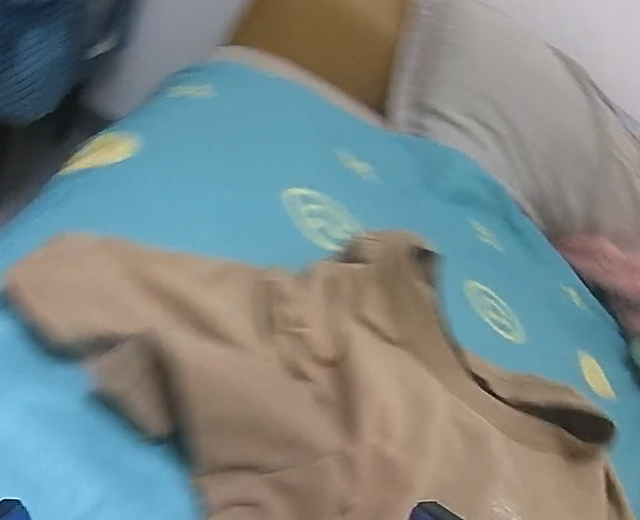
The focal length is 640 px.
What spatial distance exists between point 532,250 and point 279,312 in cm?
60.3

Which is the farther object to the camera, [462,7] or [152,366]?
[462,7]

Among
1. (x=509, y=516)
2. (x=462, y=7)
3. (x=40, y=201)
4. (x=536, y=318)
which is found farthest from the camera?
(x=462, y=7)

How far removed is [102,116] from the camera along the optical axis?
3.833ft

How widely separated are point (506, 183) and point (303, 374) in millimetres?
663

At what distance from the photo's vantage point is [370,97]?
933mm

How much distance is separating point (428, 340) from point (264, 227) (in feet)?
0.467

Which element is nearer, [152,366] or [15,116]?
[152,366]

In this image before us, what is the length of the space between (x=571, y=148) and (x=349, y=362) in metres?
0.734

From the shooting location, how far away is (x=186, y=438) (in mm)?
267

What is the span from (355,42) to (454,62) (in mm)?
148

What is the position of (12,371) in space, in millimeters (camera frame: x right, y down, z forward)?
(-129, 45, 246)

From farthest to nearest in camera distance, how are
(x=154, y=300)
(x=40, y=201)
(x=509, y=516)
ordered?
(x=40, y=201), (x=509, y=516), (x=154, y=300)

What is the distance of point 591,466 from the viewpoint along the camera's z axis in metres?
0.428

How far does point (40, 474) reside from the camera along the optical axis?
0.703 feet

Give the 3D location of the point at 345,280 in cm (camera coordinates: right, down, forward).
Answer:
(1.6, 1.2, 39.6)

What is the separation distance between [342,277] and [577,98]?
0.727 metres

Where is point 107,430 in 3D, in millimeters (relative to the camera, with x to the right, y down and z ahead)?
(-87, 70, 248)

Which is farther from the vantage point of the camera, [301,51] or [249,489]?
[301,51]

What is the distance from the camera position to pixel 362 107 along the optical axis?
2.981 feet

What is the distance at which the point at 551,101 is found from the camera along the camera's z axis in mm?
921

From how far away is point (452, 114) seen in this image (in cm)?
87.8

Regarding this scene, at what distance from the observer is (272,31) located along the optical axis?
926mm
